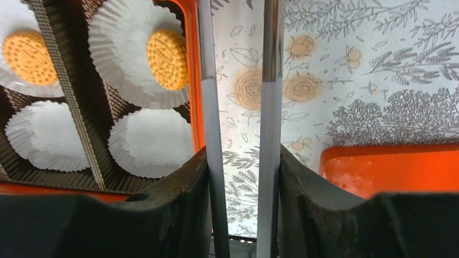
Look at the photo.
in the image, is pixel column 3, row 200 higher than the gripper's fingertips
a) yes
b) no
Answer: b
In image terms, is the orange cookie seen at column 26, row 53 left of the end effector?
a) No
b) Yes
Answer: b
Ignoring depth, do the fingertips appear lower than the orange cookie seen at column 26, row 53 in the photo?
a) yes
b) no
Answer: a
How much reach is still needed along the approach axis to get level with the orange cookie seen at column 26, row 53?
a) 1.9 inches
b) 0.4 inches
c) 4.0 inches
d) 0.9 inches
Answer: c
